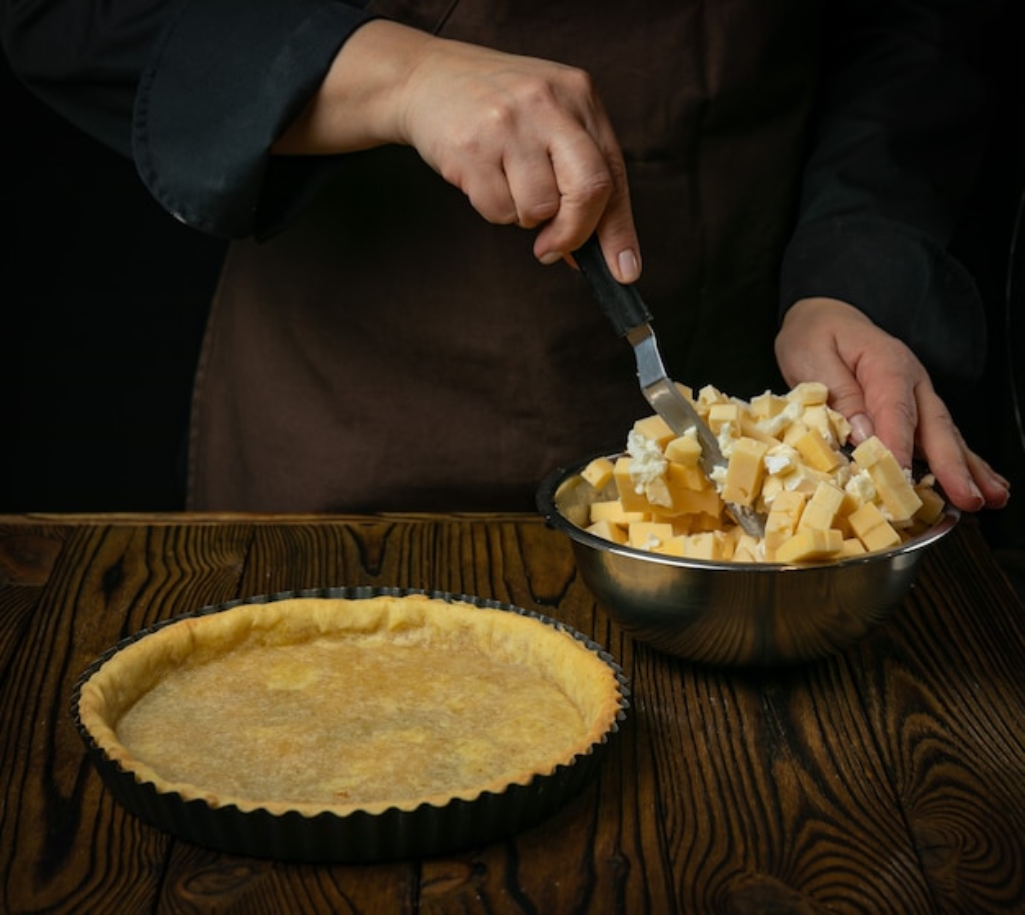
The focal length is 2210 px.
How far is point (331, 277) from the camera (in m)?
1.384
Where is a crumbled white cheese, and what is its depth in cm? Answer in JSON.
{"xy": [644, 460], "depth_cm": 110.4}
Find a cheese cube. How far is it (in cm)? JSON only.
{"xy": [888, 480], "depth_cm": 109.9}
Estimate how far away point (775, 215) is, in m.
1.436
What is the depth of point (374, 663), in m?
1.116
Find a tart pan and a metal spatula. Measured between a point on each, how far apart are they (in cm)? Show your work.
Tart pan: pixel (352, 824), depth ~ 93.9 cm
Metal spatula: pixel (655, 370), depth ~ 112.6 cm
Gap in the image plane ~ 24.4 cm
Depth gap = 112.6 - 93.9 = 18.7 cm
Straight-line distance = sqrt(gap in the image plane**2 + depth gap**2) = sqrt(24.4**2 + 18.7**2) = 30.7 cm
